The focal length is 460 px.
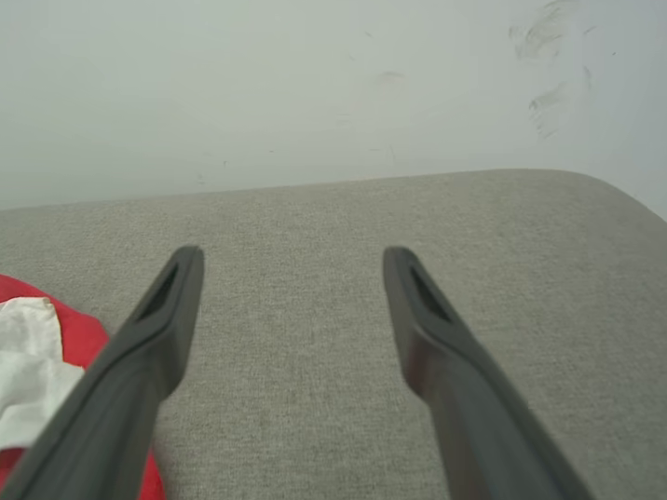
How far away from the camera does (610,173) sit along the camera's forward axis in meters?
0.698

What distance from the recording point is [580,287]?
33.2 cm

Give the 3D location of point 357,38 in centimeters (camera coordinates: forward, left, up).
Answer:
(55.6, -2.9, 26.2)

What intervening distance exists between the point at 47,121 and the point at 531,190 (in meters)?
0.595

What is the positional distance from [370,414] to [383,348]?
4.5cm

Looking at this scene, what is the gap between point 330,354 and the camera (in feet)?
0.903

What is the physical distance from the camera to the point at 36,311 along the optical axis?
0.253 metres

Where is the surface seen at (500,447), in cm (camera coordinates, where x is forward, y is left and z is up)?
(6.7, -2.3, -2.8)

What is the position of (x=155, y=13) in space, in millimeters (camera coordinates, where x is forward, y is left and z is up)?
(512, 213, 284)

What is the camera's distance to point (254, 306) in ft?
1.009

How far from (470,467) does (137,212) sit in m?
0.433

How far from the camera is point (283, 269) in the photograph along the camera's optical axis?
1.120 feet

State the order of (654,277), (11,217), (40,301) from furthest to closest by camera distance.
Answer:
1. (11,217)
2. (654,277)
3. (40,301)

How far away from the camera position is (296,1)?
52.5 centimetres

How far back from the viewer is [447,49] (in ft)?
1.883

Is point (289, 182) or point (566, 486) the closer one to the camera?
point (566, 486)

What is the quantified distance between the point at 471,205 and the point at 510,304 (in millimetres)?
139

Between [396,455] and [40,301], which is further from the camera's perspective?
[40,301]

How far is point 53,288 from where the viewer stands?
32.7 cm

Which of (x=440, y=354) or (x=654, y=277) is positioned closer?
(x=440, y=354)

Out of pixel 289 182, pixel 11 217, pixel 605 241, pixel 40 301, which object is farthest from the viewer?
pixel 289 182

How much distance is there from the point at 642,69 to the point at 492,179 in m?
0.318

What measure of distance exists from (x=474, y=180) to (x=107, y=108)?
465 mm
